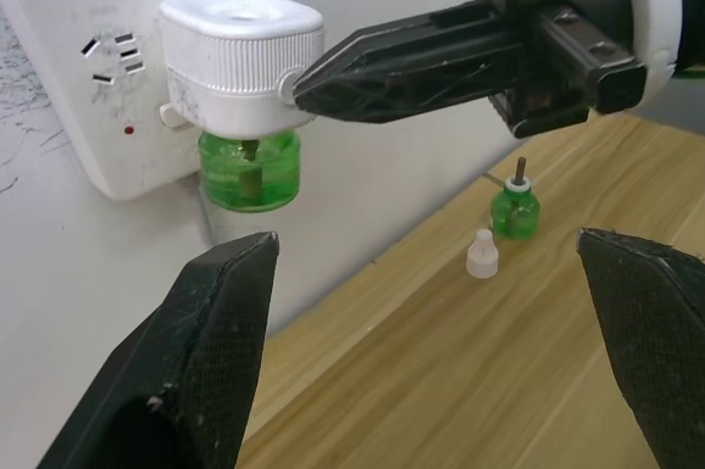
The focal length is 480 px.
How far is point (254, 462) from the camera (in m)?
0.311
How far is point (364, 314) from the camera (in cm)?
40.0
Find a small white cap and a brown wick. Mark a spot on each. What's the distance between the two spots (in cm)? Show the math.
Small white cap: pixel (483, 253), depth ~ 41.6 cm
Brown wick: pixel (521, 160), depth ~ 44.3 cm
Difference in the image plane ~ 9.3 cm
Depth difference = 44.3 - 41.6 = 2.7 cm
Total distance = sqrt(difference in the image plane**2 + depth difference**2) = sqrt(9.3**2 + 2.7**2) = 9.7 cm
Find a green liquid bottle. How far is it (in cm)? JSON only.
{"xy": [250, 176], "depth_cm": 19.6}
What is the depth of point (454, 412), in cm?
32.5
